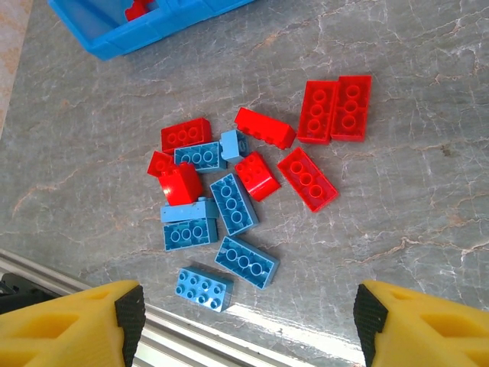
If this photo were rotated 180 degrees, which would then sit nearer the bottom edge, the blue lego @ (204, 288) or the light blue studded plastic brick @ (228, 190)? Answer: the light blue studded plastic brick
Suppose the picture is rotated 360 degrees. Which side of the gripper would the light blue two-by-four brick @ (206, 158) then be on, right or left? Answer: left
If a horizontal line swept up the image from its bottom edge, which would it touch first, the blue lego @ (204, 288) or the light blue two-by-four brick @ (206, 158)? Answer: the blue lego
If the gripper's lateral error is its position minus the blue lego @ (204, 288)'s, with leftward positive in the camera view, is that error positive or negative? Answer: negative
